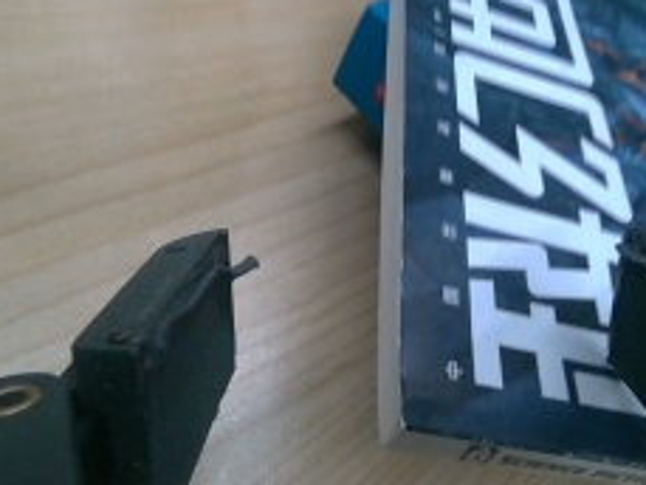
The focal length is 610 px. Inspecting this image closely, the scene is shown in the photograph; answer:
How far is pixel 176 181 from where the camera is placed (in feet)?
0.542

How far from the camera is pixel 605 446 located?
8.7 centimetres

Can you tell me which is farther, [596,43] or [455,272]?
[596,43]

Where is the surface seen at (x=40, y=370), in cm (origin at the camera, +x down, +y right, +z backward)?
(2.7, -5.8, -13.1)

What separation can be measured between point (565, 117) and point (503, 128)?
21mm

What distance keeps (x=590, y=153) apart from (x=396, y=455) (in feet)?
0.272

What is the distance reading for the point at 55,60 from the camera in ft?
0.574

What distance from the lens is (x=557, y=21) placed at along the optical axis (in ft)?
0.550

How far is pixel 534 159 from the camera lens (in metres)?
0.130

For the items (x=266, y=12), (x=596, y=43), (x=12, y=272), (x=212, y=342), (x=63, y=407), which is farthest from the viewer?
(x=266, y=12)

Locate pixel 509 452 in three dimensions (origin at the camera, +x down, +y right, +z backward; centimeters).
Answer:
(3.2, 2.8, -9.1)

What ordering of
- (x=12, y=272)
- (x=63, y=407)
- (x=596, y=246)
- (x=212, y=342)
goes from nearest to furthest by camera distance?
(x=63, y=407) < (x=212, y=342) < (x=596, y=246) < (x=12, y=272)

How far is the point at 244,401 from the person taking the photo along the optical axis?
0.455ft

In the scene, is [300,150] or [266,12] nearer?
[300,150]

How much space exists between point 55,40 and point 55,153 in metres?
0.041

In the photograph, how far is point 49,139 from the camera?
0.528 ft

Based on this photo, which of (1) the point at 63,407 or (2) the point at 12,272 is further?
(2) the point at 12,272

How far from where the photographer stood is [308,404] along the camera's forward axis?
0.143 metres

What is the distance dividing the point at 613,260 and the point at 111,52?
0.488ft

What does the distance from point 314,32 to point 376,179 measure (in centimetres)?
6.5

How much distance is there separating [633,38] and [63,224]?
0.545 ft

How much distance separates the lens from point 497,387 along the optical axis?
0.311 feet

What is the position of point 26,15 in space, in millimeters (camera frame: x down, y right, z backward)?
(-66, -86, -181)
